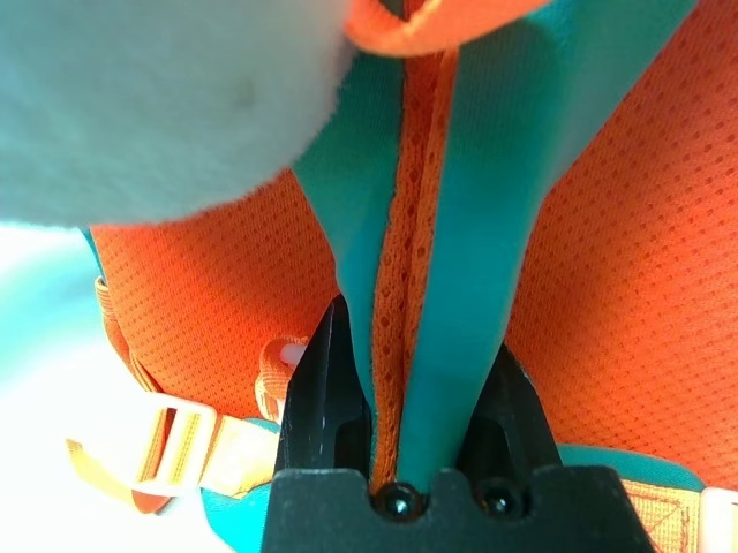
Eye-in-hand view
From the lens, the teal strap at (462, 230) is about seven centimetres away.
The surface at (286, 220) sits twelve centimetres from the camera.
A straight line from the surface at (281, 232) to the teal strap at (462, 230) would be six centimetres long.
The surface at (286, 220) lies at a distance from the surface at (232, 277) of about three centimetres.
